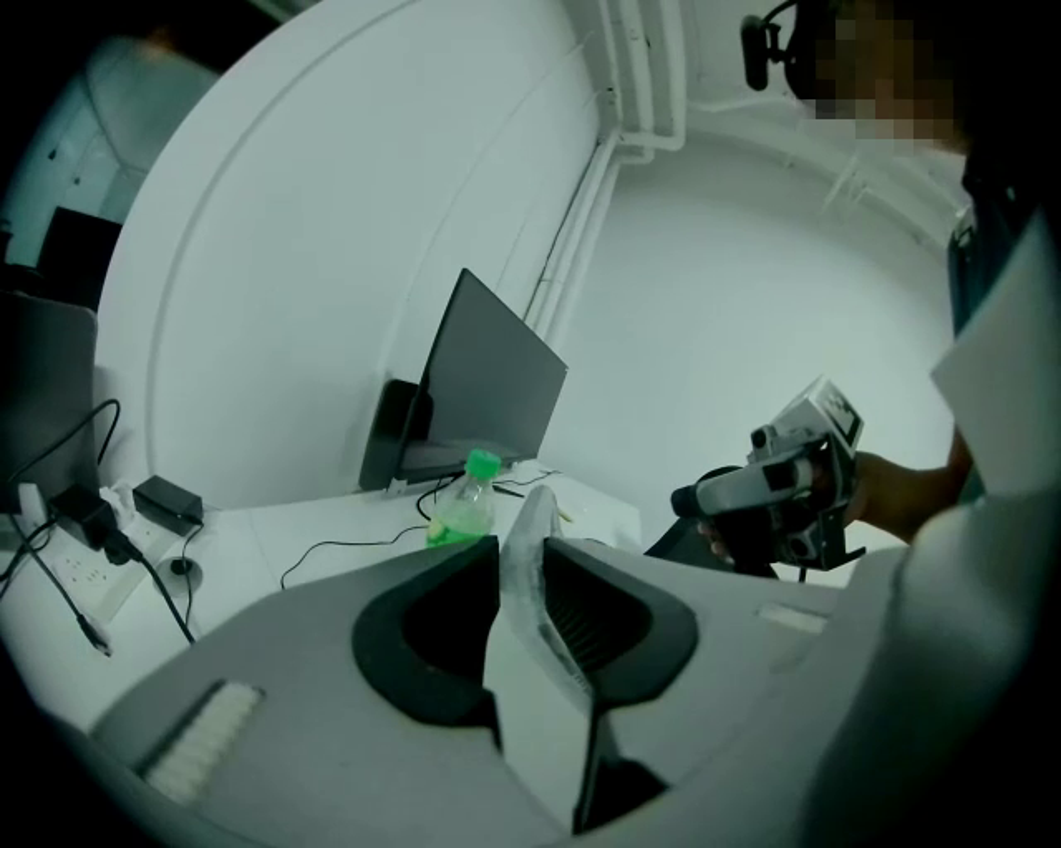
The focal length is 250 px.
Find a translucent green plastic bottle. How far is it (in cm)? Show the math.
Location: (461, 517)
Opposite edges: (443, 493), (493, 512)
Span in the image = sqrt((493 - 443)**2 + (512 - 493)**2) = 53 px
True span ~ 4.8 cm
Distance from the camera = focal length * true span / span in the image = 250 * 4.8 / 53 = 22.6 cm
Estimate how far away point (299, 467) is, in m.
0.387
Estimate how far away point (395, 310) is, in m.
0.490
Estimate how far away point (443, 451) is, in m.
0.472
